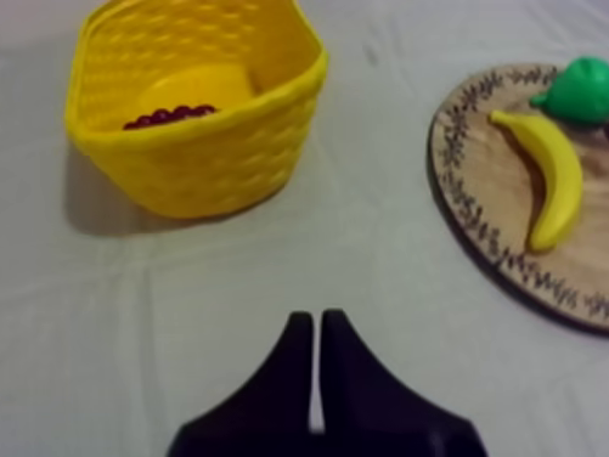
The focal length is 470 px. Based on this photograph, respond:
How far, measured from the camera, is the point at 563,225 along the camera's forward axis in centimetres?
32.2

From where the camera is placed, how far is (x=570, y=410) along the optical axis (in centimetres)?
26.8

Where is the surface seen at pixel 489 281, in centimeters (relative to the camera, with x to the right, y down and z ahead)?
(13.8, 3.9, 33.1)

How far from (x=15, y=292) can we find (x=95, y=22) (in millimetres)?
253

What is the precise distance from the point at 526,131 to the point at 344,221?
0.190m

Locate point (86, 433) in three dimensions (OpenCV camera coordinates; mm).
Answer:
(-150, 141, 276)

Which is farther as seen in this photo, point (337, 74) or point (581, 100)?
point (337, 74)

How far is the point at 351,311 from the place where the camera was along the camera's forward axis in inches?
12.78

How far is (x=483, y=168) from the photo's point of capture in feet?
1.270

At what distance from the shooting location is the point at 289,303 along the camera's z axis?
330 mm

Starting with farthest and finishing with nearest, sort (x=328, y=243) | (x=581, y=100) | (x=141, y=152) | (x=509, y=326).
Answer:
(x=581, y=100) → (x=328, y=243) → (x=509, y=326) → (x=141, y=152)

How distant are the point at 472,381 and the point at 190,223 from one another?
24.6cm

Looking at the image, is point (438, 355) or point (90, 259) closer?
point (438, 355)

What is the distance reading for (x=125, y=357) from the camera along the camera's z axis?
0.309 m

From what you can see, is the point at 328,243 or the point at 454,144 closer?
the point at 328,243

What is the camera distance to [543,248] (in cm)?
32.5

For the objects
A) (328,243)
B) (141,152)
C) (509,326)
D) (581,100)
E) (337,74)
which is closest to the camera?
(141,152)

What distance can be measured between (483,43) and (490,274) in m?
0.321

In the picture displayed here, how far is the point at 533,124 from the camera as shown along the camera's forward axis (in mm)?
386

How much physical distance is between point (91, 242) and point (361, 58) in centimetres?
33.5

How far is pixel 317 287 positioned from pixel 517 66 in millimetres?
345

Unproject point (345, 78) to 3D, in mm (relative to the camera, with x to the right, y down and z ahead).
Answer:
(43, -155, 470)

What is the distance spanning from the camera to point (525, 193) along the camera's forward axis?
0.373 meters
